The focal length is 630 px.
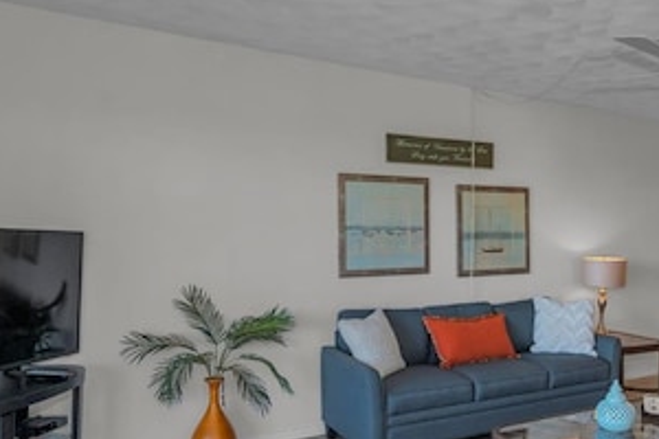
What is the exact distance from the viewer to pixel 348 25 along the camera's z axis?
376 centimetres

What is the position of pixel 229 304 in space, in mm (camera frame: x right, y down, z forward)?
(-597, 553, 4127)

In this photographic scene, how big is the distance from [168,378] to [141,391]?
21 centimetres

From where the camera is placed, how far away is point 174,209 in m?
4.08

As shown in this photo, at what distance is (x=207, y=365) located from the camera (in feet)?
12.9

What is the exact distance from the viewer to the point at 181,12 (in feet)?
12.4

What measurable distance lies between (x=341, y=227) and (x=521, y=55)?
1.63 meters

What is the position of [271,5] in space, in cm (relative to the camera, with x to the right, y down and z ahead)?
(-26, -108, 357)

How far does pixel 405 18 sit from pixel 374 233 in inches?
59.5

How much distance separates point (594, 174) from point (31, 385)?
4547mm

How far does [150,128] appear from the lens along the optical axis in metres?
4.08

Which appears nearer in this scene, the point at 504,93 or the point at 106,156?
the point at 106,156

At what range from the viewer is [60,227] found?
12.6 ft

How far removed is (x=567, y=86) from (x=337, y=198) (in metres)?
1.98

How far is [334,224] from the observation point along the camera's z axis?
4.43 meters

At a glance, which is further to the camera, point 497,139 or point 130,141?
point 497,139

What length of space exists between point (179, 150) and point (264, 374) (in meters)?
1.47

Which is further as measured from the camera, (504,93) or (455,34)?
(504,93)

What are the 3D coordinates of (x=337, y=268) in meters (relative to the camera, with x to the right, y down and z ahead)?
(0.08, 0.36, 4.41)

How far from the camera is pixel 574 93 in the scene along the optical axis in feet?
16.2

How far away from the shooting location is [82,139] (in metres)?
3.93
